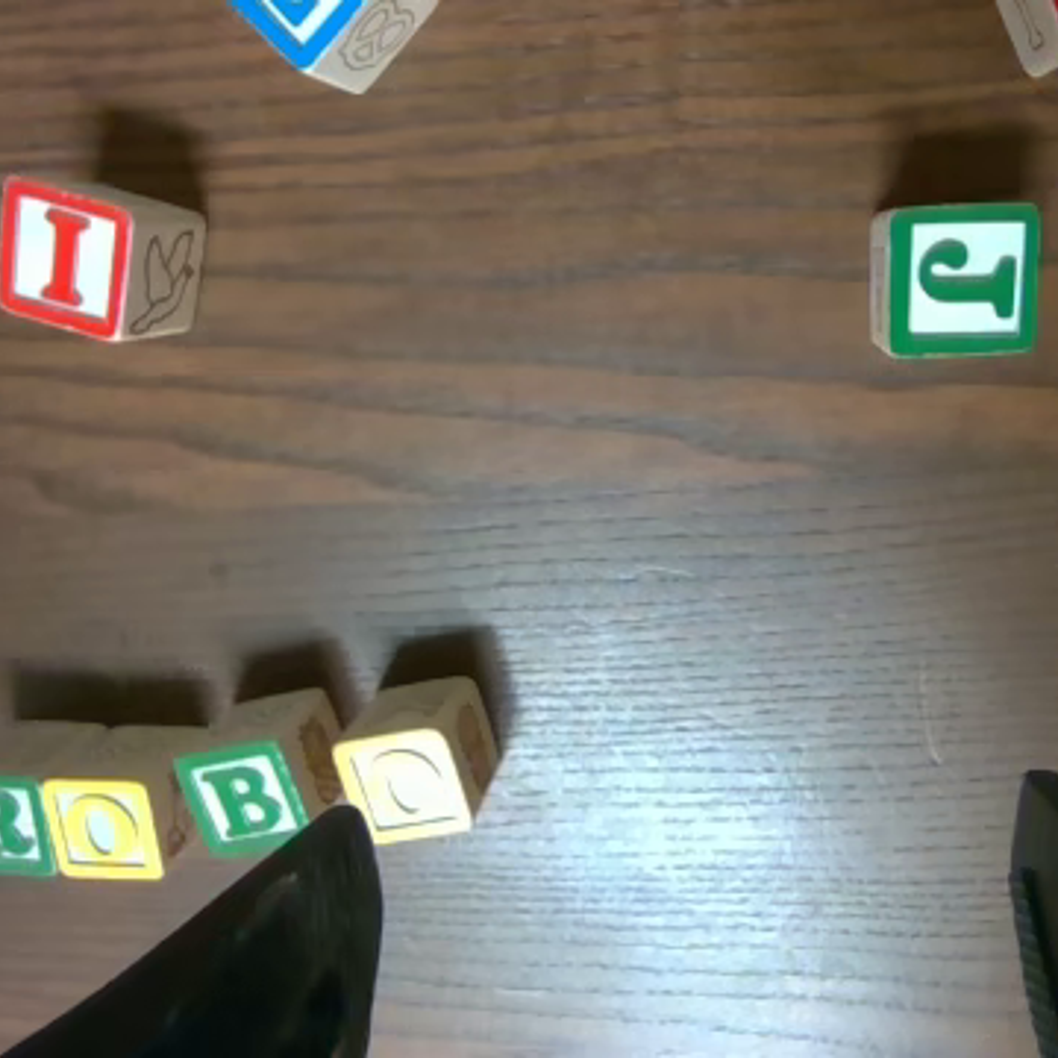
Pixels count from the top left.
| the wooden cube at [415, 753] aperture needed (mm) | 40 |
